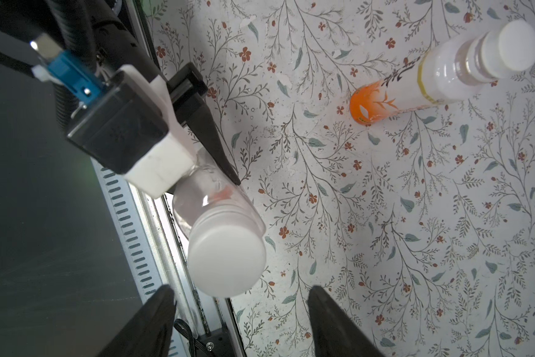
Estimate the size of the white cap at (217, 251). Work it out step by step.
True size: about 3.7 cm
Endpoints: (188, 251), (265, 251)
Size in pixels = 265 - 188 = 77 px
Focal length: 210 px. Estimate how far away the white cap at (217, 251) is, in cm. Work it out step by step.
Distance = focal length * true size / size in pixels = 210 * 3.7 / 77 = 10.1 cm
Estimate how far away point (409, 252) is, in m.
0.387
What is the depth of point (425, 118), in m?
0.368
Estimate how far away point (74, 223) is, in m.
0.322
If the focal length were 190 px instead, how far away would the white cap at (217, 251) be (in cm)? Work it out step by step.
Distance = focal length * true size / size in pixels = 190 * 3.7 / 77 = 9.1 cm
